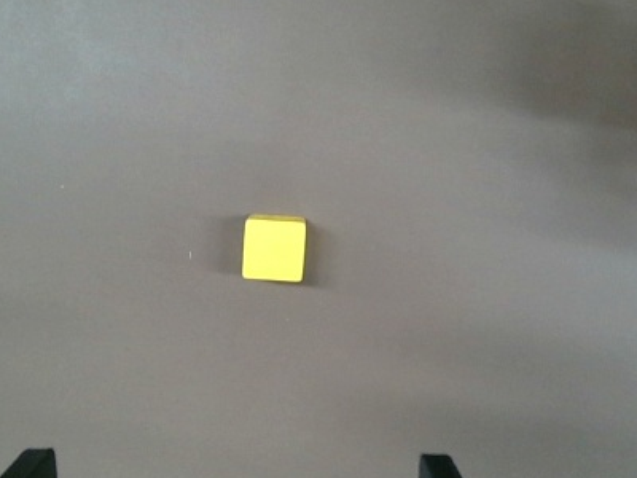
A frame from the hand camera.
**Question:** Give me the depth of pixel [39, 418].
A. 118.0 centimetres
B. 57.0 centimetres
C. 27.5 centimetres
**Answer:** B. 57.0 centimetres

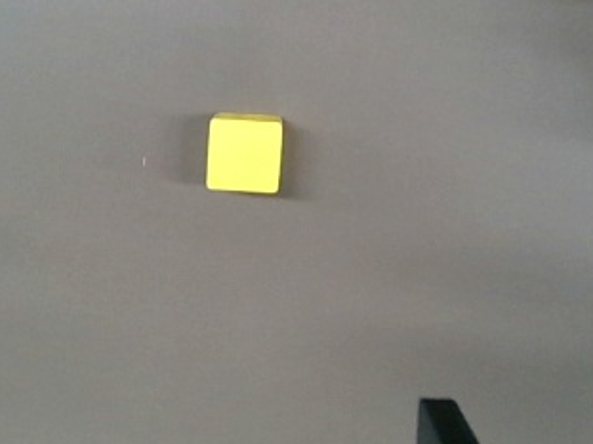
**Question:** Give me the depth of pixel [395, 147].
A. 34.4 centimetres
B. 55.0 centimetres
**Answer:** B. 55.0 centimetres

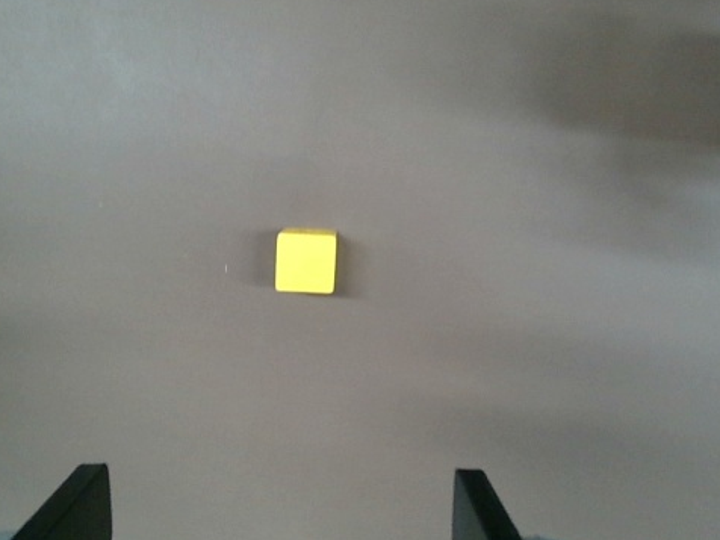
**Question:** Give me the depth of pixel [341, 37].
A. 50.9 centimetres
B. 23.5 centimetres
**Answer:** A. 50.9 centimetres

